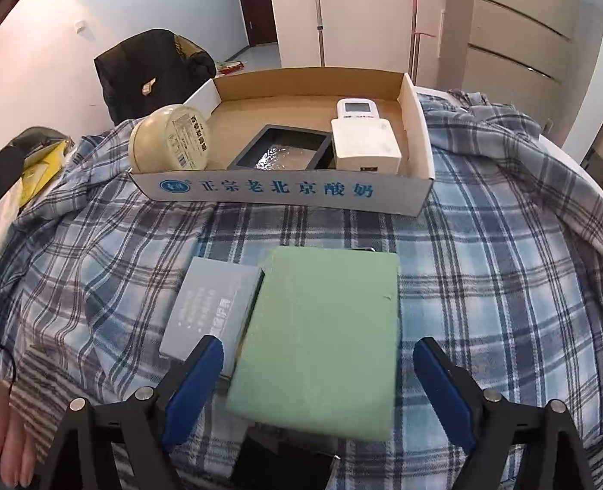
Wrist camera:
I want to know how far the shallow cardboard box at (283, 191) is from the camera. Around 181 mm.
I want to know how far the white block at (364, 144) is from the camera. Around 169 mm.
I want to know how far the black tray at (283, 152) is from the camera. Around 227 mm.
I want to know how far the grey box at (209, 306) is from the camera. Around 135 mm.
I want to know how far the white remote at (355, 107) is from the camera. Around 235 mm.
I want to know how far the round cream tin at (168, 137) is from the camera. Around 172 mm.
